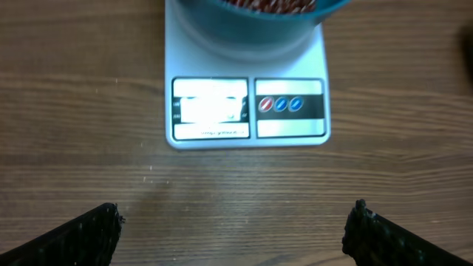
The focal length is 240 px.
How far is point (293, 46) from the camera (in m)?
0.22
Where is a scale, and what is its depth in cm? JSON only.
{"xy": [247, 95], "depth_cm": 21.9}
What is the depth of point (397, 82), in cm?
27.0
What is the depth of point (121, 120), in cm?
21.8
